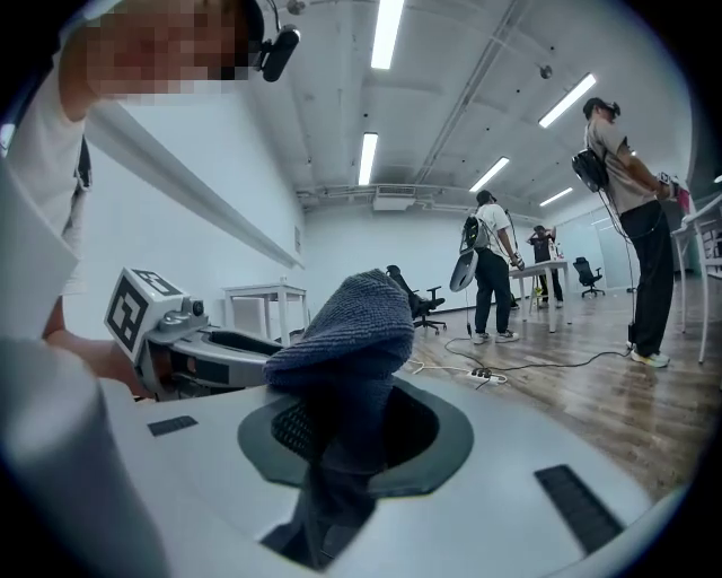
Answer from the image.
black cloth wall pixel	can't see any black cloth wall
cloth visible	yes
